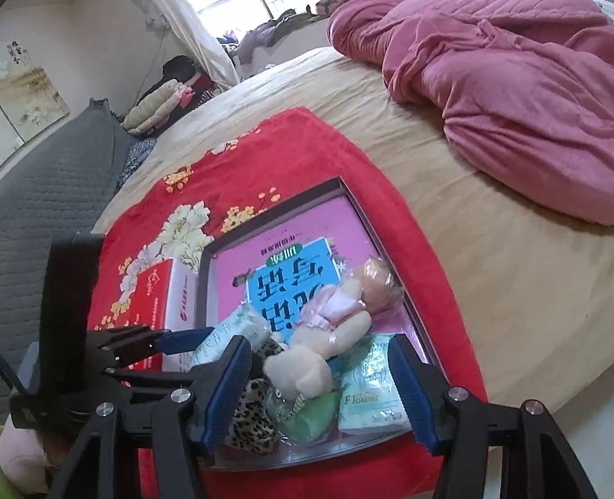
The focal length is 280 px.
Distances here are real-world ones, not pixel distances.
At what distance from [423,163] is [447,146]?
0.061 m

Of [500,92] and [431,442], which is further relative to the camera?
[500,92]

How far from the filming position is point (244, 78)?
2.350 m

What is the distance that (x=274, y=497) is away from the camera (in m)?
0.176

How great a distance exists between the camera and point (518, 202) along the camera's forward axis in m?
0.252

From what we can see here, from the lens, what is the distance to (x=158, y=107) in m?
1.584

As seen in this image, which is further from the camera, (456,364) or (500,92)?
(500,92)

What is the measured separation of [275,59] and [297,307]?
288.5 cm

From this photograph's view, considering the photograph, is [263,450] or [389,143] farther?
[389,143]

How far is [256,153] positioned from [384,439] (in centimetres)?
58.6

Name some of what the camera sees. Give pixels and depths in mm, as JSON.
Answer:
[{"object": "doll", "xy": [324, 340], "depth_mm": 186}, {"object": "beige bed", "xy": [504, 241], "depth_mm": 235}]

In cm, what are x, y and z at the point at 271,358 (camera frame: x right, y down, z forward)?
(-2.7, 8.0, 19.2)

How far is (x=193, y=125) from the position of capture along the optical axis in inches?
49.73

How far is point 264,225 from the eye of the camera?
1.272ft

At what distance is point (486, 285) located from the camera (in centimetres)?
22.0

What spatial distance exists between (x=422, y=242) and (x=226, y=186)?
429mm

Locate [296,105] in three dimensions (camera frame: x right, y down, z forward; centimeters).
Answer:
(-3.6, -42.8, 74.4)

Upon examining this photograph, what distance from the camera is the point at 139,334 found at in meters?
0.186
